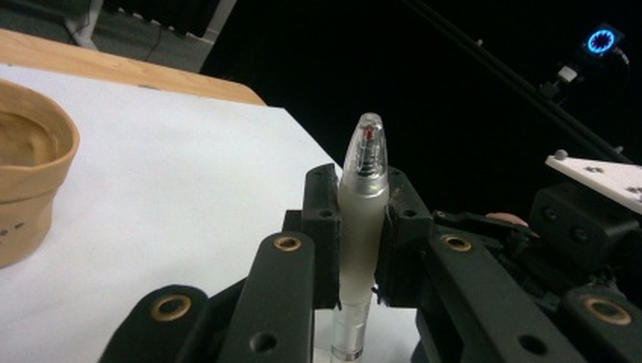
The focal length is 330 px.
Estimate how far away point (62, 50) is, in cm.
37.3
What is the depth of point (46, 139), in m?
0.17
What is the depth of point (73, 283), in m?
0.19
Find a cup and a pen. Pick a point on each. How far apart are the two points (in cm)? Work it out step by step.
Cup: pixel (38, 132), depth ≈ 17.5 cm
Pen: pixel (364, 192), depth ≈ 8.2 cm
Difference across the image ≈ 16.5 cm
Depth difference = 17.5 - 8.2 = 9.3 cm
Distance = √(difference across the image² + depth difference²) = √(16.5² + 9.3²) = 18.9 cm
